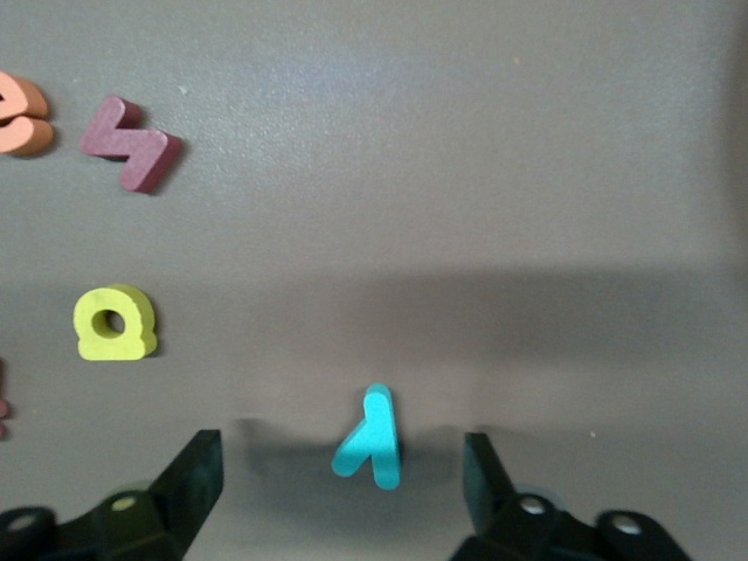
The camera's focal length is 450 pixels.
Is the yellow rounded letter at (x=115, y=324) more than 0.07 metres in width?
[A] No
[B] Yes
[A] No
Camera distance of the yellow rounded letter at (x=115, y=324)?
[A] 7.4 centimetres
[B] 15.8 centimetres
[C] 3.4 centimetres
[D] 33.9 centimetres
[B] 15.8 centimetres
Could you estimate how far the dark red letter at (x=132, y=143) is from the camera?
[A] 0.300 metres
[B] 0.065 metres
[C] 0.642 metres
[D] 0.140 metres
[D] 0.140 metres
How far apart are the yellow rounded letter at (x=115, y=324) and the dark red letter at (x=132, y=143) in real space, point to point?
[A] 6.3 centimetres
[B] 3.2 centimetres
[A] 6.3 centimetres
